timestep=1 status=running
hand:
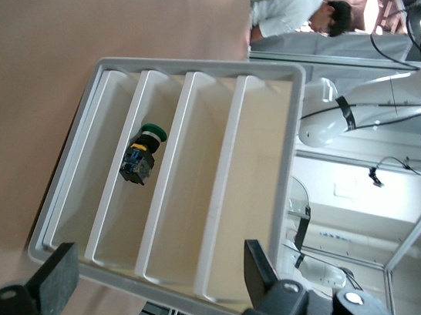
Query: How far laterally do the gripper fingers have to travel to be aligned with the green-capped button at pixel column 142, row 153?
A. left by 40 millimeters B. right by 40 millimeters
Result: A
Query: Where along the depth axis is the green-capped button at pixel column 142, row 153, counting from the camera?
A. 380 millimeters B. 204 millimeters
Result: A
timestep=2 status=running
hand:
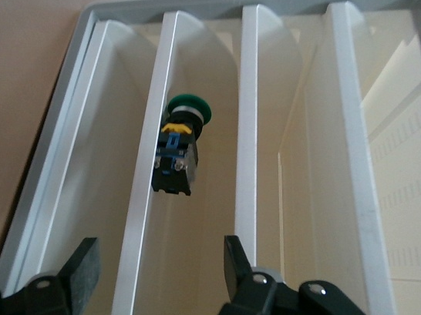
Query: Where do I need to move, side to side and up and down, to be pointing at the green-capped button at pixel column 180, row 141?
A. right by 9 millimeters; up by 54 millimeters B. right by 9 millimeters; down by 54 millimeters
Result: A
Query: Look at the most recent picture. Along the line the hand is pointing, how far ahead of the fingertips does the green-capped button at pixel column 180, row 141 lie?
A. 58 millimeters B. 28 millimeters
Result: A
